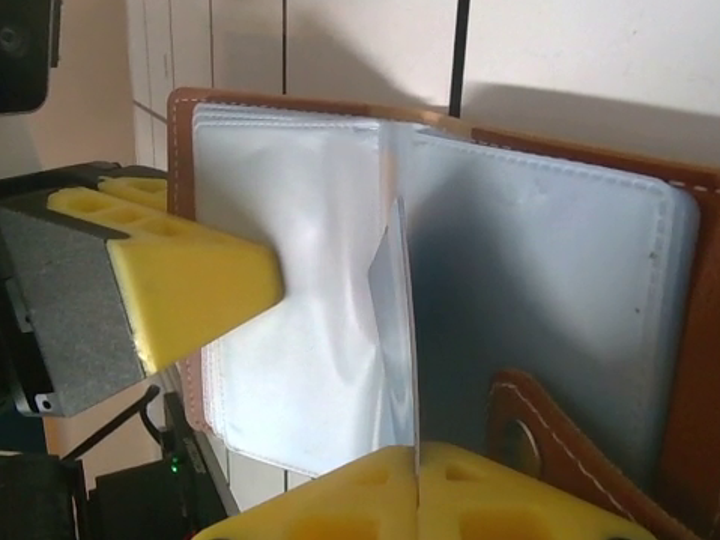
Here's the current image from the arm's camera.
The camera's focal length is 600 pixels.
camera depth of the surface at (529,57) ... 4 inches.
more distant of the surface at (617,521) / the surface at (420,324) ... The surface at (420,324).
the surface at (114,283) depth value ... 6 inches.
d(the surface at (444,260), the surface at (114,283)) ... 3 inches.
